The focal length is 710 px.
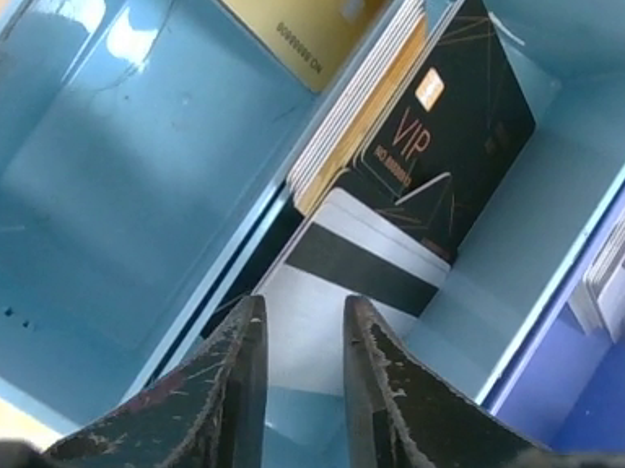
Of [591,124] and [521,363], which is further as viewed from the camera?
[591,124]

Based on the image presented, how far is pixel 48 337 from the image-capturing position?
198mm

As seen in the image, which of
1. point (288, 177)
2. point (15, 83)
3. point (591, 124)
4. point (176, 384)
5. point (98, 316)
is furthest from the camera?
point (98, 316)

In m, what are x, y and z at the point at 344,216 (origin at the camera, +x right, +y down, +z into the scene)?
(0.008, -0.005, 0.186)

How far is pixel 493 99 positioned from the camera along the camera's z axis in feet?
0.698

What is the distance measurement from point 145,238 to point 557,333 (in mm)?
151

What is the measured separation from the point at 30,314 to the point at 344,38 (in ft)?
0.408

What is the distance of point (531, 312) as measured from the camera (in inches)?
7.16

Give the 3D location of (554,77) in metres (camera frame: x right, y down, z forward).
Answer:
(0.085, -0.055, 0.244)

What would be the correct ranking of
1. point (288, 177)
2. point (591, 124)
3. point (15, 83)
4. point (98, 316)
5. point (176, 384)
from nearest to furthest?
point (176, 384) < point (288, 177) < point (15, 83) < point (591, 124) < point (98, 316)

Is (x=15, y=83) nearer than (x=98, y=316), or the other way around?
(x=15, y=83)

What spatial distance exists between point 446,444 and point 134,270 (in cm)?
17.6

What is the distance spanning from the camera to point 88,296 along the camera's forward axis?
0.233 metres

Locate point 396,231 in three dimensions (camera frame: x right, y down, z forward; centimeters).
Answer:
(2.4, -0.1, 20.5)

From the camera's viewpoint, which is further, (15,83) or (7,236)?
(7,236)

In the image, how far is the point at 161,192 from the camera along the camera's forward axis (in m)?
0.234

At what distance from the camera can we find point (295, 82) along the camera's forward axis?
9.31 inches

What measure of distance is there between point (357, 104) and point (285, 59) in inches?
1.85

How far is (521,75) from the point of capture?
0.244 m

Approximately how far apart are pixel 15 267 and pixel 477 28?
0.527 feet

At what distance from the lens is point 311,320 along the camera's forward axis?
0.646 ft

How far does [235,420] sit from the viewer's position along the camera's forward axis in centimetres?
11.2

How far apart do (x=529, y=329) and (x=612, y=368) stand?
89 mm
